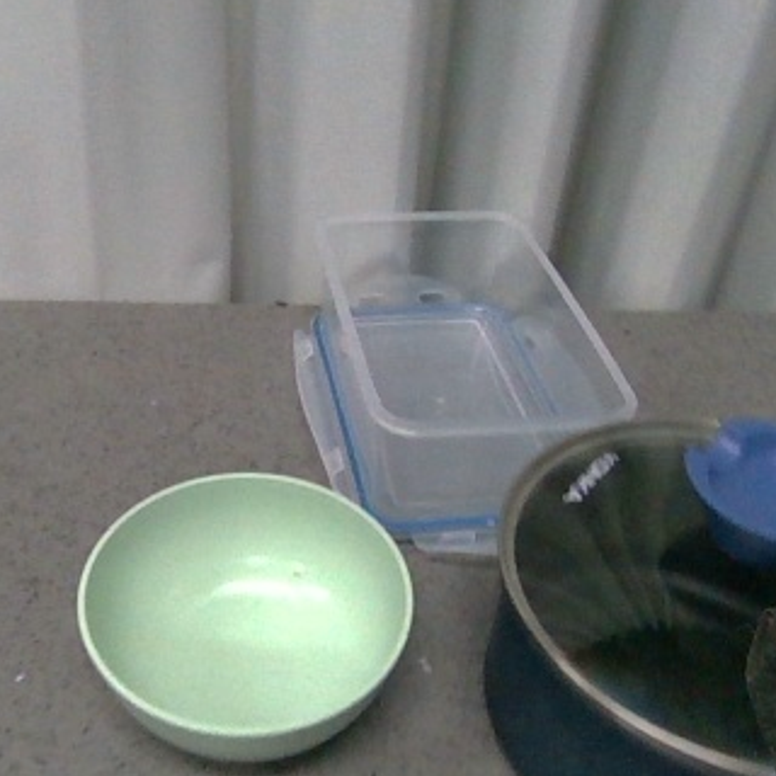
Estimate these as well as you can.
Work out how far the gripper fingertips are from the green bowl at pixel (243, 595). No need to be exact. Don't use digits. Answer: thirty-four centimetres
